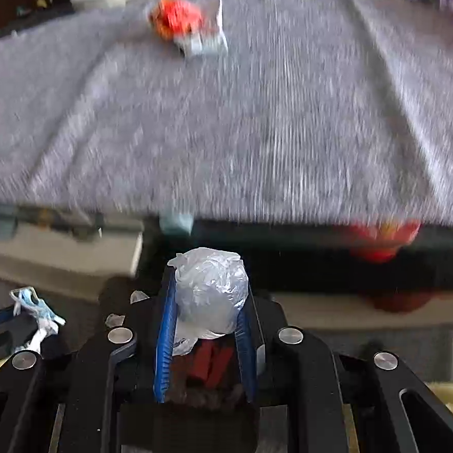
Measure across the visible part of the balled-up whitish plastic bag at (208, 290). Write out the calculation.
Actual size ≈ 3.4 cm
Opposite edges: (206, 247), (212, 338)
Size in the image = √((212 − 206)² + (338 − 247)²) = 91 px
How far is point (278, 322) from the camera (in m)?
0.085
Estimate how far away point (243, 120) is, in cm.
24.4
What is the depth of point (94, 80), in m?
0.321
